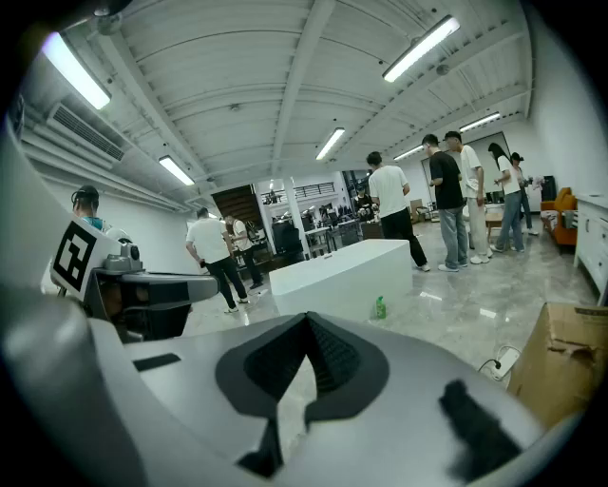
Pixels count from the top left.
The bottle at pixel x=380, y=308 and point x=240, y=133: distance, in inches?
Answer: 130 in
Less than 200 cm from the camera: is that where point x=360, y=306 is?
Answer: yes
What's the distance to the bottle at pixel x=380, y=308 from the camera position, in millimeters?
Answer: 1162 mm
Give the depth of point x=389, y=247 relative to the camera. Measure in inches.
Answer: 52 in
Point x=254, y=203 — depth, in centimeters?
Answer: 480 cm
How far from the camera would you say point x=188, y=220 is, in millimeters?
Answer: 4391 mm
